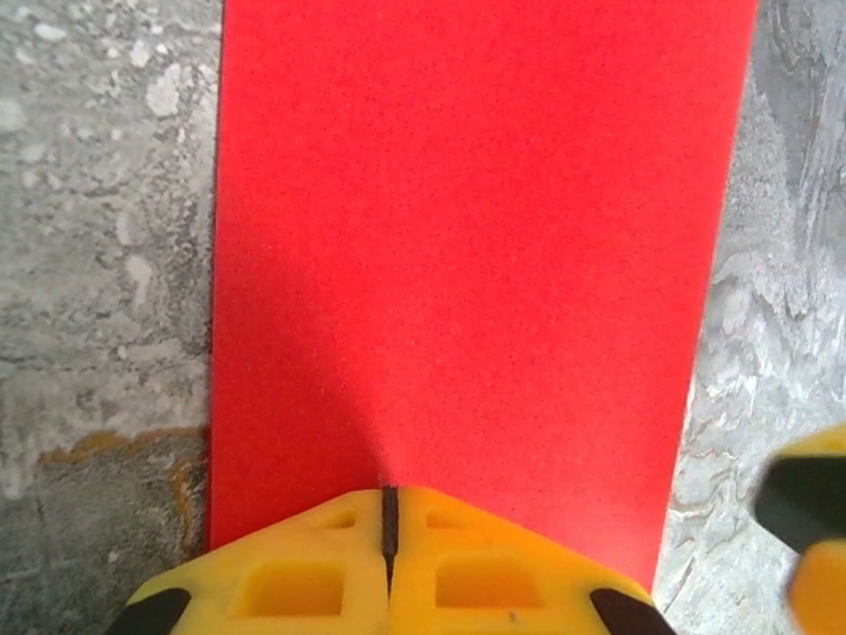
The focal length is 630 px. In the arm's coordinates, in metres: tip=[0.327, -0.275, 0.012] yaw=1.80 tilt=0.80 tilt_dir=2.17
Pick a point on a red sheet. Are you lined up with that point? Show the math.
Red sheet: at (483, 99)
Spot straight below the gripper: (374, 517)
Gap right in the image ≈ 0.012 m
Gap up in the image ≈ 0.061 m
Image right, in the arm's axes = (cos(yaw), sin(yaw)) = (cos(1.80), sin(1.80)) = (-0.227, 0.974)
Image up, in the arm's axes = (-sin(yaw), cos(yaw)) = (-0.974, -0.227)
Move = gap right × image right + gap up × image up = 0.012 × (-0.227, 0.974) + 0.061 × (-0.974, -0.227) = (-0.062, -0.002) m
Target = tip + move = (0.327, -0.275) + (-0.062, -0.002) = (0.265, -0.277) m
Distance to move = √((-0.062)² + (-0.002)²) = 0.062 m
Lined up (within 0.02 m)? 0.062 ≥ 0.02, so no
